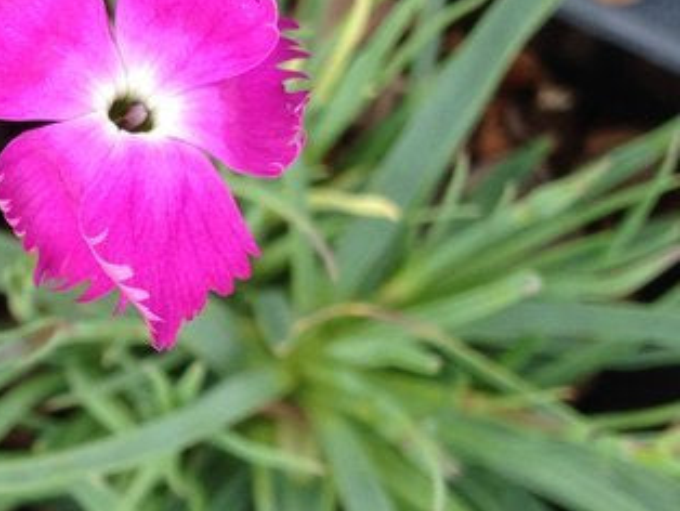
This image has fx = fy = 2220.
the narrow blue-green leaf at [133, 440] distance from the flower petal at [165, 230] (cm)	4.7
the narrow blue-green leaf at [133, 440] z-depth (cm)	19.3
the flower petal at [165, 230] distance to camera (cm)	14.9
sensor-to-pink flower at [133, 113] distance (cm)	15.4
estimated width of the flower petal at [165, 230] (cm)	1.3
